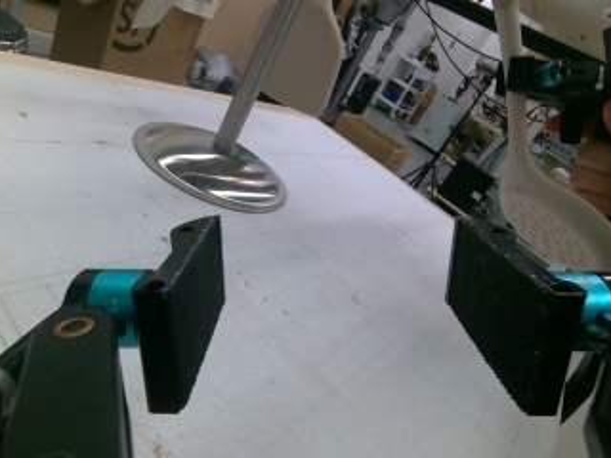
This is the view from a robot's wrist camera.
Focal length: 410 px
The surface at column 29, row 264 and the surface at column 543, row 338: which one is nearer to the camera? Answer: Of the surface at column 543, row 338 and the surface at column 29, row 264, the one nearer the lens is the surface at column 543, row 338.
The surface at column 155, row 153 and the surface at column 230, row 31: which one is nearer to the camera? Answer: Of the surface at column 230, row 31 and the surface at column 155, row 153, the one nearer the lens is the surface at column 155, row 153.
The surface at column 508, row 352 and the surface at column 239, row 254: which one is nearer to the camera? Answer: Of the surface at column 239, row 254 and the surface at column 508, row 352, the one nearer the lens is the surface at column 508, row 352.
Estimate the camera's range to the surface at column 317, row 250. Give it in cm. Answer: Along the camera's viewing axis, the surface at column 317, row 250 is 34.9 centimetres out.
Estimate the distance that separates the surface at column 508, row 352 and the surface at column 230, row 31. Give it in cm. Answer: As the crow flies, the surface at column 508, row 352 to the surface at column 230, row 31 is 309.1 centimetres.
